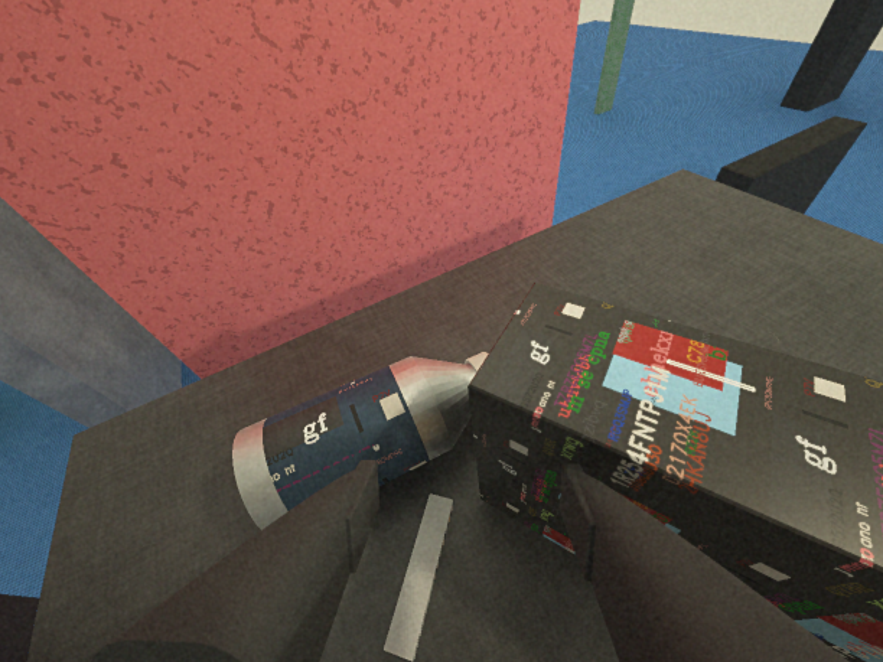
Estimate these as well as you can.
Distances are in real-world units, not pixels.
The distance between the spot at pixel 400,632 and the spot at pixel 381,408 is 10.7 cm.
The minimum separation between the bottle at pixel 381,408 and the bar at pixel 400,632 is 1.8 cm.
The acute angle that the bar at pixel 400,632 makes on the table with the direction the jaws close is 76 degrees.
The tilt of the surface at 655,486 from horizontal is 90 degrees.
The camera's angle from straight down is 42 degrees.
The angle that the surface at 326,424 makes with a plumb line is 82 degrees.
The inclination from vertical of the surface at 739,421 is 90 degrees.
